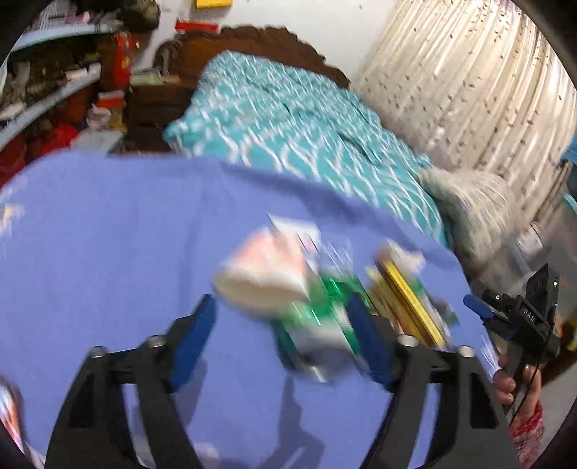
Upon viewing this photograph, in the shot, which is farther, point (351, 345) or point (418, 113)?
point (418, 113)

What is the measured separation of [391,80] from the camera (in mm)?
1408

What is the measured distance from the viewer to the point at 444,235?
648 mm

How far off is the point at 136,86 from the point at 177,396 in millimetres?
1747

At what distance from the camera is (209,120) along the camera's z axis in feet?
1.66

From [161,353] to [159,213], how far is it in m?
0.25

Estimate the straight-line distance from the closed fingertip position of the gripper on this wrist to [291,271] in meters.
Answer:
0.07

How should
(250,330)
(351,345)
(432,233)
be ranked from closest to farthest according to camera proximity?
(351,345) → (250,330) → (432,233)

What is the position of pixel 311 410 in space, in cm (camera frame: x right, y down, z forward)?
(2.7, 15.9, 16.5)

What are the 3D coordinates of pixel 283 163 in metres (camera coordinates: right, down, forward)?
(0.003, -0.176, 0.470)

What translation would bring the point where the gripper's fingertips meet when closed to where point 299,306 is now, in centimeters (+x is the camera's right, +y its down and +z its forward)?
(1.5, 2.4, 6.6)

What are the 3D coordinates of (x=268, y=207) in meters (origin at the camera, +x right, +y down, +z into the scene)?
(-0.023, -0.056, 0.355)

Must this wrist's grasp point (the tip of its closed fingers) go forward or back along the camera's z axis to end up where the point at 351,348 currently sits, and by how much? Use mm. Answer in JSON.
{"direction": "forward", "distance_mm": 42}

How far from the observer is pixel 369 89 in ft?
5.46

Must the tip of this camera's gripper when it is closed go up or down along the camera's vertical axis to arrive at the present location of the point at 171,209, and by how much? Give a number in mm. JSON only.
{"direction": "up", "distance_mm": 80}

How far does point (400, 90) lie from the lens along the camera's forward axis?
1.34 meters

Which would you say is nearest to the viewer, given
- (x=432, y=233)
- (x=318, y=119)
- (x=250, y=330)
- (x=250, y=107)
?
(x=250, y=330)

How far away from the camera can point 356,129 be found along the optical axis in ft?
3.48

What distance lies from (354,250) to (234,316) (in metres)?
0.24

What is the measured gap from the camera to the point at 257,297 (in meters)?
0.21

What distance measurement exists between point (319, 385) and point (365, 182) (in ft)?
1.81

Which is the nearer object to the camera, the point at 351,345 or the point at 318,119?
the point at 351,345

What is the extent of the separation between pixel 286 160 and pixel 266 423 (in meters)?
0.52

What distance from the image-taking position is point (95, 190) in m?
0.24

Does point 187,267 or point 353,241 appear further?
point 353,241

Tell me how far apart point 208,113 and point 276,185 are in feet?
1.29

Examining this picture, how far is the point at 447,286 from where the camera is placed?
40.5cm
